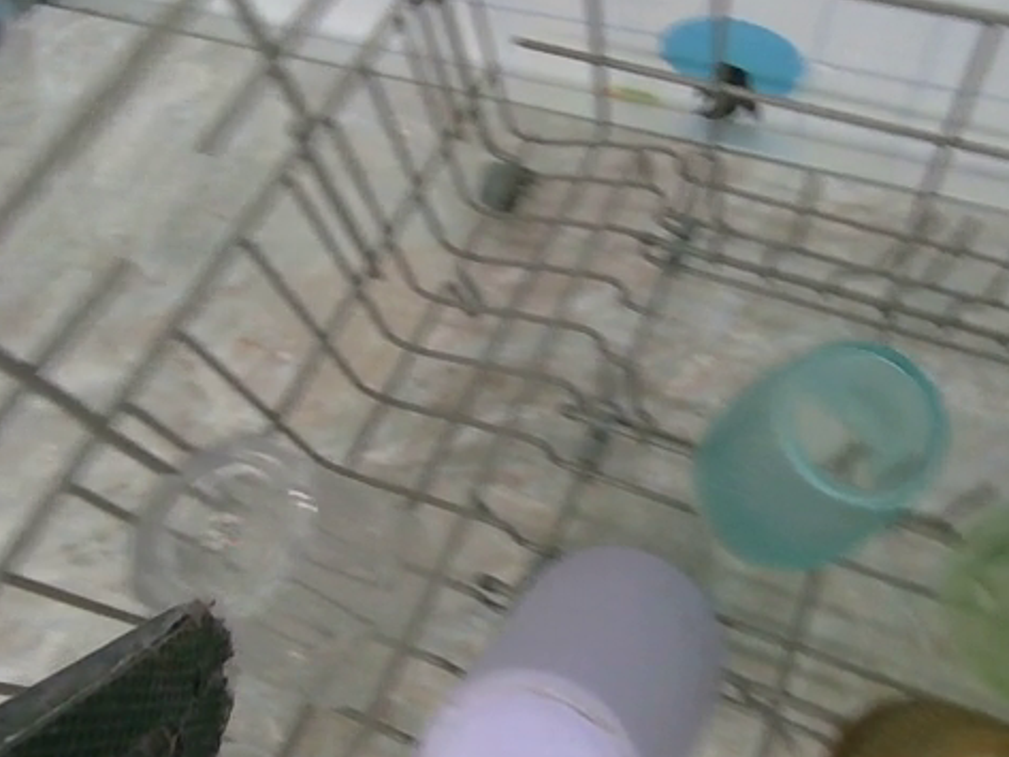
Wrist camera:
Claim one: the teal cup at x=822, y=453 sits left of the lavender cup at x=562, y=715. Claim two: the teal cup at x=822, y=453 sits right of the lavender cup at x=562, y=715. Which claim is true, the first claim or the second claim?
A. the first claim
B. the second claim
B.
Suppose the teal cup at x=822, y=453 gets bumped rightward in the photo. Does that move it toward the centre?
A. yes
B. no
B.
If someone viewed this photo upside down, would the lavender cup at x=562, y=715 look lower than the teal cup at x=822, y=453 to them?
A. yes
B. no
B.
